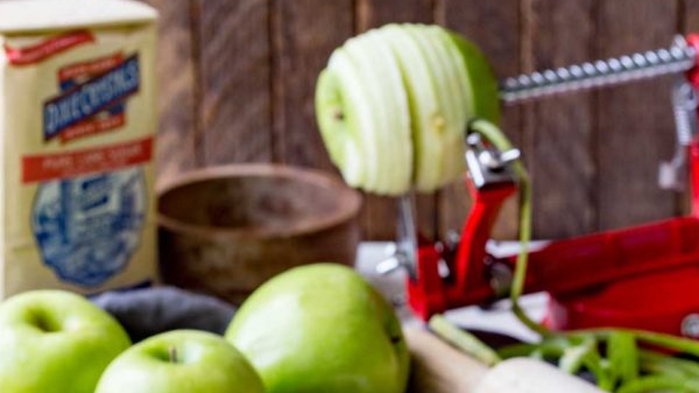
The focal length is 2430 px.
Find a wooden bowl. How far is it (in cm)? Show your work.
Position in the image: (251, 225)
Endpoints: (161, 240), (358, 211)
Apparent size = √((358 - 161)² + (240 - 211)²) = 199 px
Actual size ≈ 10.6 cm
Depth = focal length × actual size / apparent size = 2430 × 10.6 / 199 = 129.4 cm
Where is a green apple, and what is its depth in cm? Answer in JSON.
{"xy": [323, 352], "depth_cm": 108.3}
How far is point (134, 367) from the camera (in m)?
1.018
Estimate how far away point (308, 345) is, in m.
1.083
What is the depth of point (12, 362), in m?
1.055
